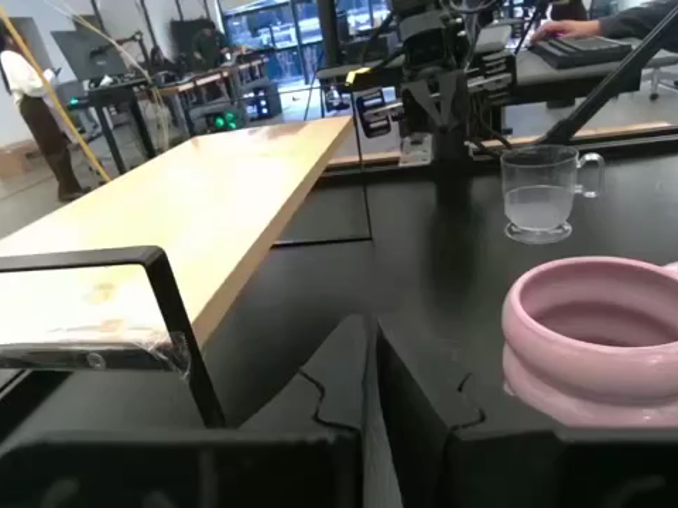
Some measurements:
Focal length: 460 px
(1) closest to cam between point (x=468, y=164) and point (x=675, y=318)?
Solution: Point (x=675, y=318)
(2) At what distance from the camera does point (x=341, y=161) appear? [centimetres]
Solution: 83.1 centimetres
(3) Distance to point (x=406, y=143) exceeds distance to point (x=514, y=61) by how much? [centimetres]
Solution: 31.2 centimetres
